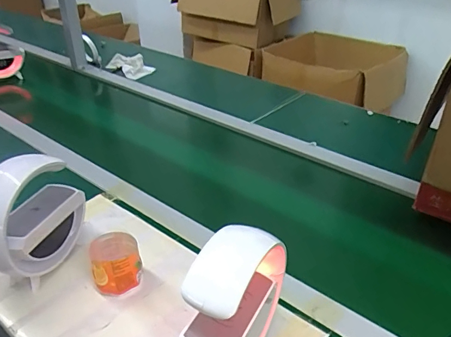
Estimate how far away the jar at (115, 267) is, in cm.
54.4
